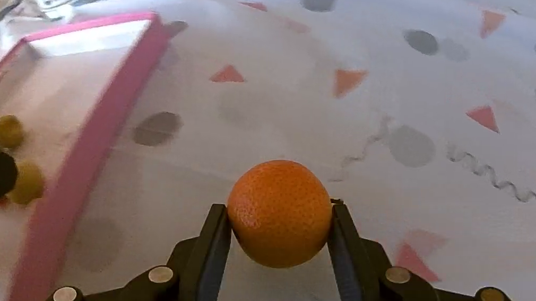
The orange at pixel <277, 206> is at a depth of 10 cm.
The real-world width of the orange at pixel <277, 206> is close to 3 cm.
